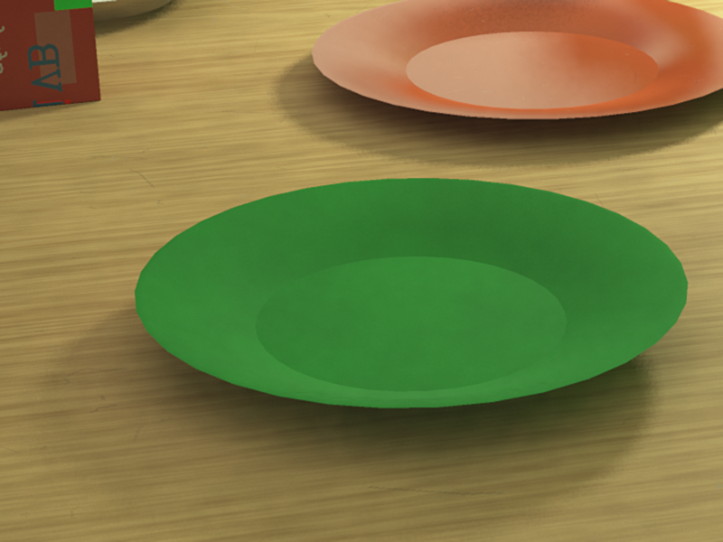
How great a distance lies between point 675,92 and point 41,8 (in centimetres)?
32.7

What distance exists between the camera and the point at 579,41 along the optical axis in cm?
101.7

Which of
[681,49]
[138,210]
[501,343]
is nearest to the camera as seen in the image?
[501,343]

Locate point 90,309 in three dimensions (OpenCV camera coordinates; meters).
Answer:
(-0.108, 0.015, 0.718)

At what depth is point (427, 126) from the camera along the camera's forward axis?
2.972 feet

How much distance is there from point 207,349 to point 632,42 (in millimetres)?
444

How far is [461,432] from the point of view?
2.029 ft

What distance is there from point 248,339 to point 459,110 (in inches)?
9.72

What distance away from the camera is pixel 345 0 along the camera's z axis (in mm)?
1124

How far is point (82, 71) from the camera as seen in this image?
0.947 metres

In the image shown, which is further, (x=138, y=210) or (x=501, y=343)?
(x=138, y=210)

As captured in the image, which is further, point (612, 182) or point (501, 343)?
point (612, 182)

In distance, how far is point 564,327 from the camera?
2.237 ft

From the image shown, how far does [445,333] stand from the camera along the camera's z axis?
680 mm

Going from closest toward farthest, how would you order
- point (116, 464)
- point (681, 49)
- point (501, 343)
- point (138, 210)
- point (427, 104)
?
point (116, 464), point (501, 343), point (138, 210), point (427, 104), point (681, 49)

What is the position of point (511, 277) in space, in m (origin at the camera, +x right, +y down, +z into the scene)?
(0.060, 0.003, 0.725)

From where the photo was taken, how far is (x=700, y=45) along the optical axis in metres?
0.978

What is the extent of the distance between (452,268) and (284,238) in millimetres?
71

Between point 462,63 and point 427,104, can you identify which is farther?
point 462,63

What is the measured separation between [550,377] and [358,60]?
1.265ft

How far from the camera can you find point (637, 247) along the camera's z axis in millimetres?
711

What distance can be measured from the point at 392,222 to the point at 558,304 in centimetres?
9.4

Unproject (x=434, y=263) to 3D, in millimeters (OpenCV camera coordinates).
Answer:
(30, -3, 740)
